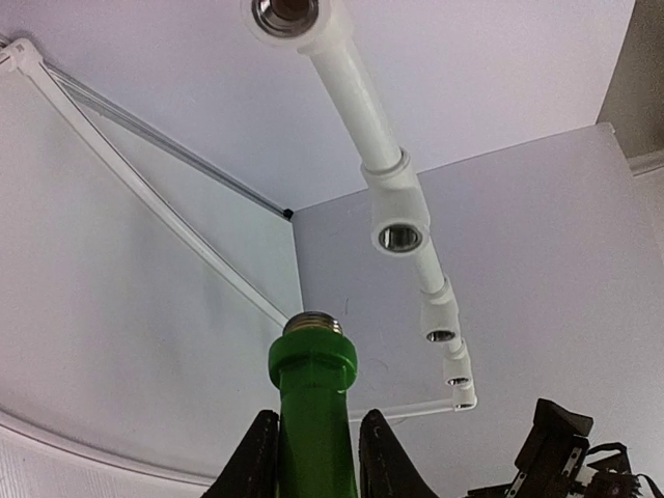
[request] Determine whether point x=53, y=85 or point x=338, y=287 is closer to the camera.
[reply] Point x=53, y=85.
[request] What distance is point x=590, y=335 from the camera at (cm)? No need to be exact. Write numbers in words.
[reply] Sixty-five centimetres.
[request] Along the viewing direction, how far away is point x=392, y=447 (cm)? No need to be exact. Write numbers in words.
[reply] Seven centimetres.
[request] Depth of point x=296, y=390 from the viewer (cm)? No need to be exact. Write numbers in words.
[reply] Nine centimetres.
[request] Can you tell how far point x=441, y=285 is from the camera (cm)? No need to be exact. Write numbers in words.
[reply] Thirty centimetres.
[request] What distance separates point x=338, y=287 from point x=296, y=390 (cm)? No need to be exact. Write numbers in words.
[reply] Eighty-five centimetres.
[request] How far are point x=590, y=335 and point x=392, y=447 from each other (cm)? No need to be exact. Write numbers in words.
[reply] Eighty-six centimetres.
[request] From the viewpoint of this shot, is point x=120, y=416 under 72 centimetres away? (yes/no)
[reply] Yes.
